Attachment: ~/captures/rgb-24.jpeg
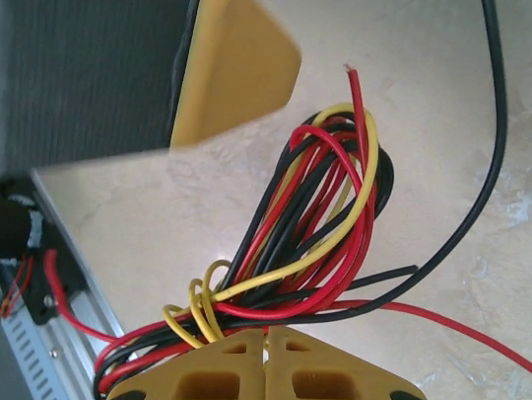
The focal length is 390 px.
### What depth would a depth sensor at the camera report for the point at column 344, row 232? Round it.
About 13 cm

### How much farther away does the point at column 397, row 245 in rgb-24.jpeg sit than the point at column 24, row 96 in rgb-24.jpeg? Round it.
About 20 cm

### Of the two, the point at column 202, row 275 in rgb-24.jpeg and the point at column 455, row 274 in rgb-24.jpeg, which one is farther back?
The point at column 202, row 275 in rgb-24.jpeg

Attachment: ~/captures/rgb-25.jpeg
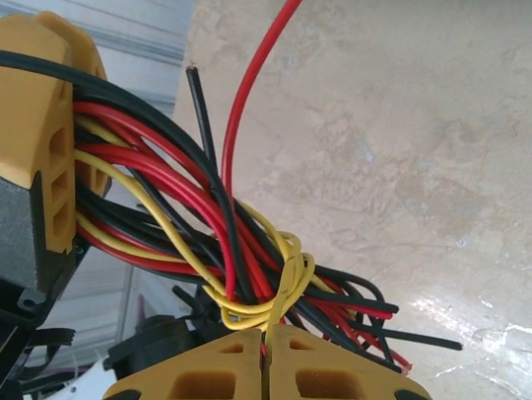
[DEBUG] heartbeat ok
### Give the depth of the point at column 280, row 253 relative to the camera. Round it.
About 13 cm

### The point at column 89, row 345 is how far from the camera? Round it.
About 71 cm

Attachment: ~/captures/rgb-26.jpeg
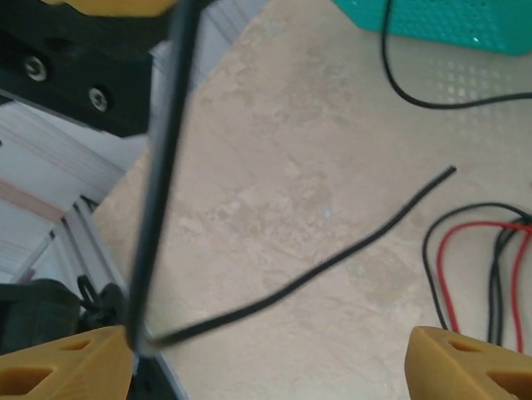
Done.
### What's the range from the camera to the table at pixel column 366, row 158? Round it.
About 37 cm

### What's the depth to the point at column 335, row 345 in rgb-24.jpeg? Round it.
About 28 cm

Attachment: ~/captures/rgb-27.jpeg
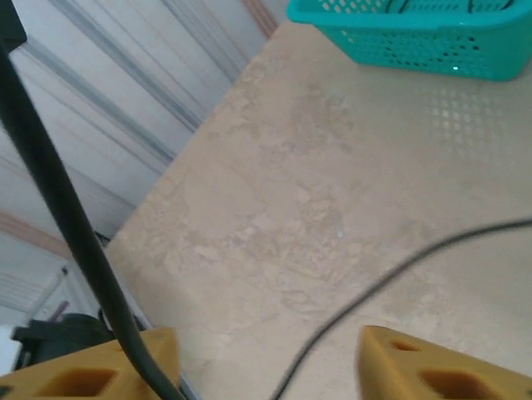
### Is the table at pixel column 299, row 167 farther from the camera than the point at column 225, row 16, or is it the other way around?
The point at column 225, row 16

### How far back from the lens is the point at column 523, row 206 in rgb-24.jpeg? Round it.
About 24 cm

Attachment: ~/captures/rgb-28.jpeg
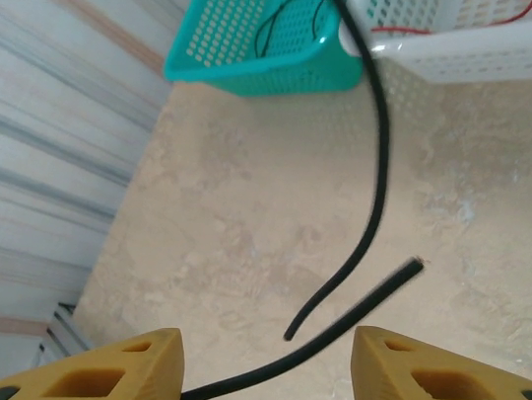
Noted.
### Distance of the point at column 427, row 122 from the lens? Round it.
About 36 cm

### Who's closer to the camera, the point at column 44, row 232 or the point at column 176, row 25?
The point at column 44, row 232

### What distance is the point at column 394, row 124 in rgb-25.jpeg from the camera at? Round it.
About 32 cm

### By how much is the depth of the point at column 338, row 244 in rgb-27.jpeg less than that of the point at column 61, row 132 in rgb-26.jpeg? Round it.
20 cm

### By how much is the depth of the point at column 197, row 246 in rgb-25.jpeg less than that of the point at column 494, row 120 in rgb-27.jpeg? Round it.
22 cm

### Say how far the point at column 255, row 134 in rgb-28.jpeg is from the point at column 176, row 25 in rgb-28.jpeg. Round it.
About 39 cm

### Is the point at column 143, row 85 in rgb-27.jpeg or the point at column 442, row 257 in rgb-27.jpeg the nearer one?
The point at column 442, row 257 in rgb-27.jpeg

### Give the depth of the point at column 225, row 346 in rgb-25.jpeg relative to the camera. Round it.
About 8 cm

